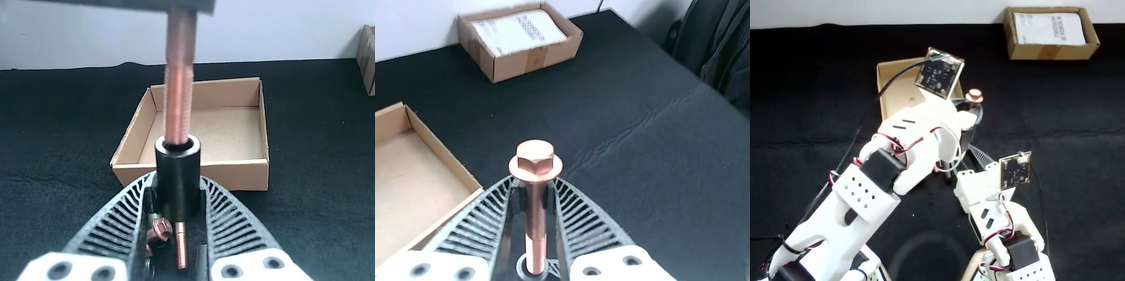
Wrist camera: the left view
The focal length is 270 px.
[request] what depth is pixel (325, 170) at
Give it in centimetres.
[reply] 27.6 centimetres
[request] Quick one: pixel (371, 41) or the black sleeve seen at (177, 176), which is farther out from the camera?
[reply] pixel (371, 41)
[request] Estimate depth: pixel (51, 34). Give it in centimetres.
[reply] 53.2 centimetres
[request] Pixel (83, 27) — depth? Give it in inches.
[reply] 19.8 inches
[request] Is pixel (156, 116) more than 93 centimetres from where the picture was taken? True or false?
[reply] false
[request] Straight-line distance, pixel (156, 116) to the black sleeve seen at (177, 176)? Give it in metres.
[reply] 0.285 metres
